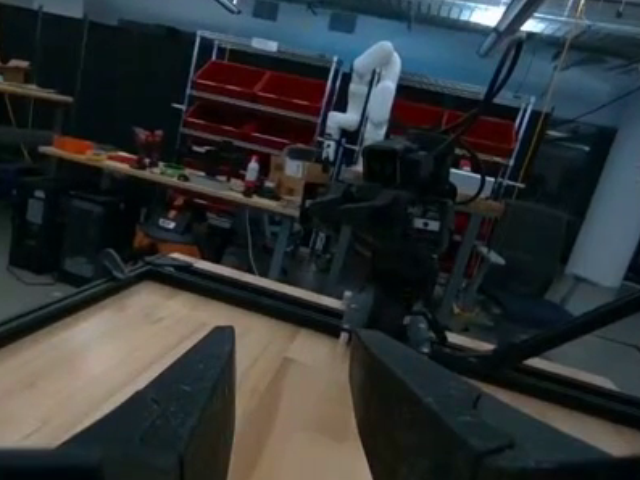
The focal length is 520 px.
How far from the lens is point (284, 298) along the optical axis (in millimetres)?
812

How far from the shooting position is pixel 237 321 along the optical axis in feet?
2.350

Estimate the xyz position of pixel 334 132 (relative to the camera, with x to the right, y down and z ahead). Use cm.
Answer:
(5.9, -50.6, 253.5)

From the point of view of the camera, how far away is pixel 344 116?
2.498 m

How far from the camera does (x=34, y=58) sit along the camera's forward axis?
12.511ft

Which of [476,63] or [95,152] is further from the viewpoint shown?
[476,63]

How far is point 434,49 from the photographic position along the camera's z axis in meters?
4.744

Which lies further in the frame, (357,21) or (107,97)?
(357,21)

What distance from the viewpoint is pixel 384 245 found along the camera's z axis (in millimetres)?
574

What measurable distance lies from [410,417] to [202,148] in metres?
3.174

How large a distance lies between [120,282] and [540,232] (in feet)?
10.225

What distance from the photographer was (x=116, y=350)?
538 mm

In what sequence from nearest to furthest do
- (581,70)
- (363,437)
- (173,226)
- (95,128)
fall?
(363,437) → (173,226) → (95,128) → (581,70)

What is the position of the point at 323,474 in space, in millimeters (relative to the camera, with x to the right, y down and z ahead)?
(2, 196, 430)

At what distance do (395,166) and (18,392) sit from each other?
44.2cm

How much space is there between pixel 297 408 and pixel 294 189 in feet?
7.323

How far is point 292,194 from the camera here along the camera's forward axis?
2.738 metres

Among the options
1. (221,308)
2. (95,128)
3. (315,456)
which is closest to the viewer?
(315,456)

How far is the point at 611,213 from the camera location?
435.0 cm

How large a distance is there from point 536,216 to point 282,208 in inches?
65.91

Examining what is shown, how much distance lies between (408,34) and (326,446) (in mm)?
4779

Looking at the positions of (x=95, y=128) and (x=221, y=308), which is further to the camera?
(x=95, y=128)

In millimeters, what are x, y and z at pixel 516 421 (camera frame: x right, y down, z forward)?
(25, 23, 69)
